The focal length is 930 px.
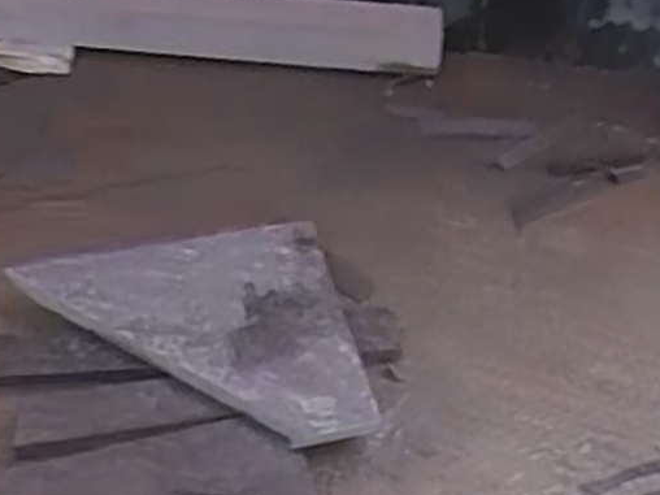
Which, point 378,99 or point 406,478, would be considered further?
point 378,99

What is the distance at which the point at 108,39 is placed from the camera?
3.666 ft

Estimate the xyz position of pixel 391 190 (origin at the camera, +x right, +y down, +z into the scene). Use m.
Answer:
(0.066, -0.061, 0.985)

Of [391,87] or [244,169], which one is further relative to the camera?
[391,87]

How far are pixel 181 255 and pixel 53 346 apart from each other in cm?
13.3

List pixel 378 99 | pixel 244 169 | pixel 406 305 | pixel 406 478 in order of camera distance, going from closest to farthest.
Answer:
pixel 406 478 < pixel 406 305 < pixel 244 169 < pixel 378 99

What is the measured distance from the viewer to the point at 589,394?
77.9cm

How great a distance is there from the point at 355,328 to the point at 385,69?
0.42 m

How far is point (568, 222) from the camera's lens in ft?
3.04

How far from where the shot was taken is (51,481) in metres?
0.70

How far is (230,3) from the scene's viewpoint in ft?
3.56

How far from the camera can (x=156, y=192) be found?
0.99 metres

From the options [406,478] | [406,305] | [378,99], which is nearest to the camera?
[406,478]

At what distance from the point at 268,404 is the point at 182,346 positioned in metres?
0.09

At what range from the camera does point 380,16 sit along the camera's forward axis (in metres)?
1.09

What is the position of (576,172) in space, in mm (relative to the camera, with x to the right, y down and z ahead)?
(264, -81, 985)

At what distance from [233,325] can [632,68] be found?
633 millimetres

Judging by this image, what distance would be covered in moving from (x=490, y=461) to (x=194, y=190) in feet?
1.46

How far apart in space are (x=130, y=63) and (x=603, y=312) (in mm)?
656

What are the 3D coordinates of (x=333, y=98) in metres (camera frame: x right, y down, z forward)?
(0.004, -0.179, 1.107)

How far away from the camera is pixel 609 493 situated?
685mm

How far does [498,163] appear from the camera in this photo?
1.00 meters
